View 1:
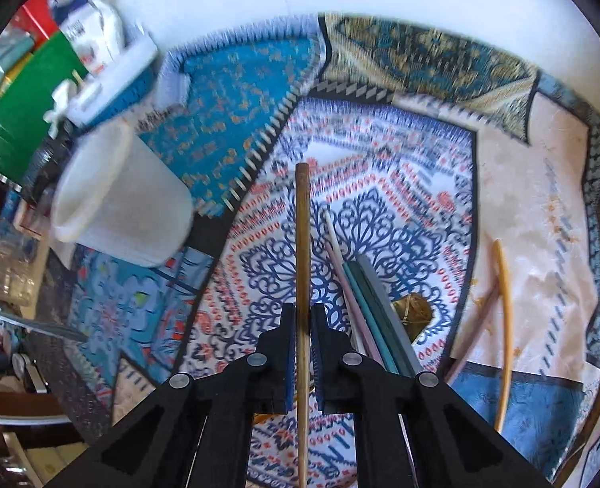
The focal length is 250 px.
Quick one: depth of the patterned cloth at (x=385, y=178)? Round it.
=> 17 cm
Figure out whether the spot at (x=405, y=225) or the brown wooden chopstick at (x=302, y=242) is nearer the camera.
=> the brown wooden chopstick at (x=302, y=242)
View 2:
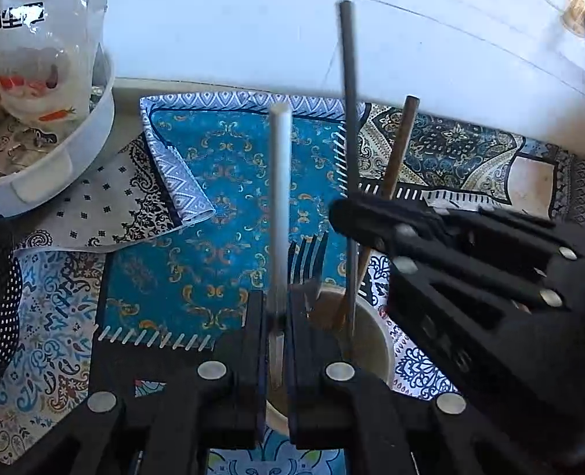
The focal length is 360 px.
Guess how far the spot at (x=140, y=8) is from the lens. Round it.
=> 25 cm
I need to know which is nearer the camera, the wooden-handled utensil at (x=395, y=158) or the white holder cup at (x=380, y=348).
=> the wooden-handled utensil
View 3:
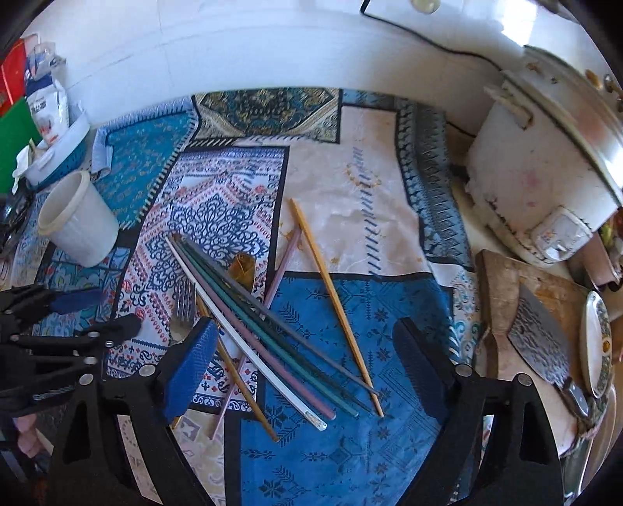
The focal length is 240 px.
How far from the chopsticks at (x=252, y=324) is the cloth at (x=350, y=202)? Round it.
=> 17 cm
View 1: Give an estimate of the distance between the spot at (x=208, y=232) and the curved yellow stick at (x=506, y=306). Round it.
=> 22 cm
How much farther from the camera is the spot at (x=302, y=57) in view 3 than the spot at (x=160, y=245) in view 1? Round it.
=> 10 cm
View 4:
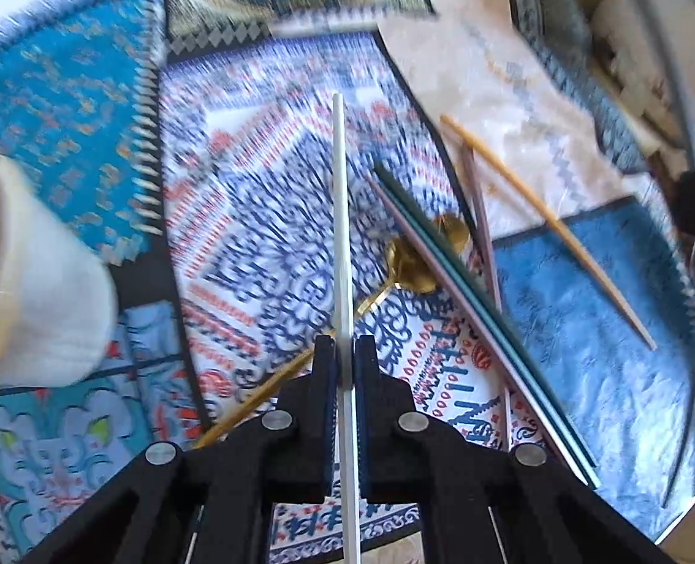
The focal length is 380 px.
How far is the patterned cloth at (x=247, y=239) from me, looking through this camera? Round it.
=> 19 cm
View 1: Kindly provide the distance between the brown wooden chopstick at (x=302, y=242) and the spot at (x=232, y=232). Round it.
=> 8 cm
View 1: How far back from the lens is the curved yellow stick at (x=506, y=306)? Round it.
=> 11 cm
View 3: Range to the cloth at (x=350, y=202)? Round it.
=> 27 cm
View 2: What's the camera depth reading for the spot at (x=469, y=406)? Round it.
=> 7 cm
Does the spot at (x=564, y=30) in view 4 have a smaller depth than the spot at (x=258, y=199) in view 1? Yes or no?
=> no
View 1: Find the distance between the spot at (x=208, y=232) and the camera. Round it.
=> 18 cm
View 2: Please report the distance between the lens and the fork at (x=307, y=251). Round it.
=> 32 cm
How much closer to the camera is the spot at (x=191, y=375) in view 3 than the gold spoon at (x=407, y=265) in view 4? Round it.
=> 12 cm
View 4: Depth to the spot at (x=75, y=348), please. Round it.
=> 14 cm
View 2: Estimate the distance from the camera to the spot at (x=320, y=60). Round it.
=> 32 cm
